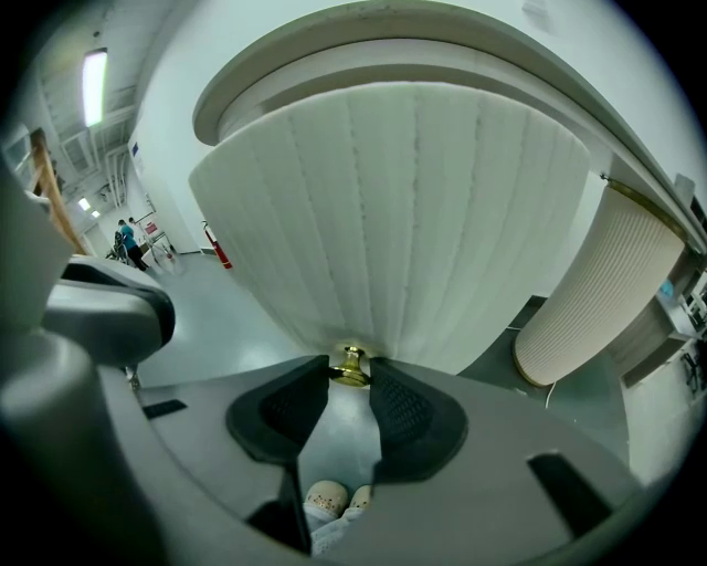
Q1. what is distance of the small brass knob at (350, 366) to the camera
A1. Roughly 10.4 cm

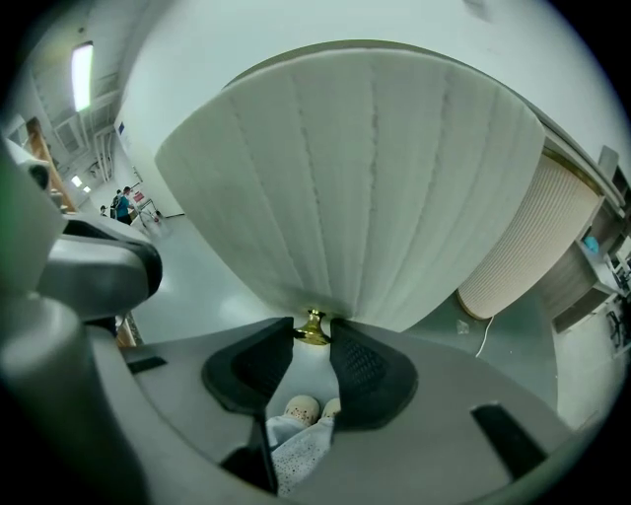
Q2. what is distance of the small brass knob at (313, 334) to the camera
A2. Roughly 10.2 cm

